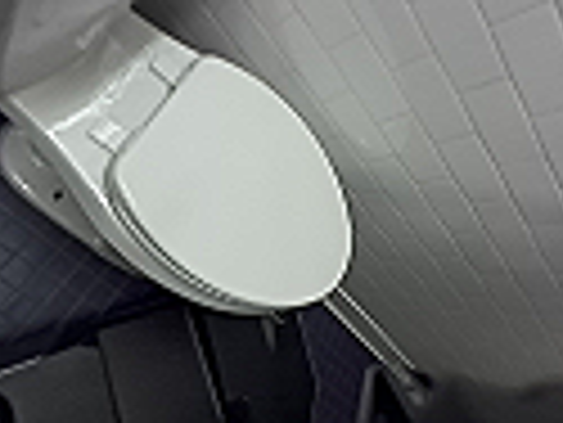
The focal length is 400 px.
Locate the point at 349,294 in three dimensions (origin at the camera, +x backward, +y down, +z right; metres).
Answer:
(-1.288, 0.270, 0.220)

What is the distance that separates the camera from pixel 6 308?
831mm

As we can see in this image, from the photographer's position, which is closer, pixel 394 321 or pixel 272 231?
pixel 272 231

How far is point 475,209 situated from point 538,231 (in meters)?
0.119

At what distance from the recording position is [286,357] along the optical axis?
0.865 meters

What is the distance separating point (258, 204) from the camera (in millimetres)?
662

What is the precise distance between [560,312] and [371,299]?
52.4 cm

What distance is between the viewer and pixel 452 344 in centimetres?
121.3

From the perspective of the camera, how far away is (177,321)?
2.614 ft

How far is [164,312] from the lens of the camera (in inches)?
30.22

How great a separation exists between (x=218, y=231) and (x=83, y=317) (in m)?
0.491

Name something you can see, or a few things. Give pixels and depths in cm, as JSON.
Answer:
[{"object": "white oval lid", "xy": [236, 191], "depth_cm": 63.9}, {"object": "tank", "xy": [65, 47], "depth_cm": 48.3}]

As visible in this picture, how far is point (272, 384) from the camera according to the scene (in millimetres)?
829

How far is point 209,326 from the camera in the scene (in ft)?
2.556

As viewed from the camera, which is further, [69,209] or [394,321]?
[394,321]

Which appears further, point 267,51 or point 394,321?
point 394,321

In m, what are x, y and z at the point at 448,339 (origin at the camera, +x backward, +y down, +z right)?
(-1.199, 0.397, 0.516)

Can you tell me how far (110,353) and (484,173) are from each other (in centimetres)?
71.9
